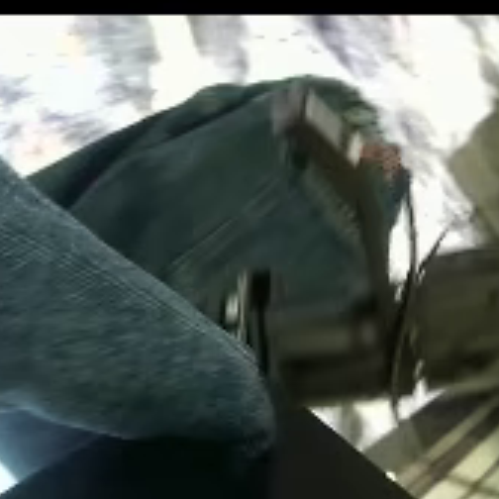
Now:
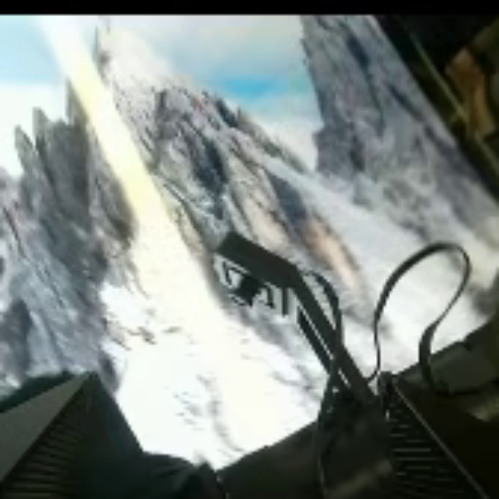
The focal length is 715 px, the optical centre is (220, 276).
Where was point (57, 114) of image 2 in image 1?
out of view
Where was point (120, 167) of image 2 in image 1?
out of view
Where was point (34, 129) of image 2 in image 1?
out of view
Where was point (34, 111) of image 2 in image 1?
out of view
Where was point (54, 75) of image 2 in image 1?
out of view
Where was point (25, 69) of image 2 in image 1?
out of view
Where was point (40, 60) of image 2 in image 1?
out of view
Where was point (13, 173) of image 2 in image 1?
out of view
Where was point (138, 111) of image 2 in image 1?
out of view
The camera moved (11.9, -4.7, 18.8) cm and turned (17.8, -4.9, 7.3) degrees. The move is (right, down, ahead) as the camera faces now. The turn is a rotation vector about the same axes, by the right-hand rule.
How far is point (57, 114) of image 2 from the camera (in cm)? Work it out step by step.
In image 1: out of view, so can't triangulate
Depth by eye ≈ 52.2 cm
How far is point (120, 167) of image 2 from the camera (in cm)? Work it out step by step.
In image 1: out of view, so can't triangulate
Depth by eye ≈ 52.8 cm
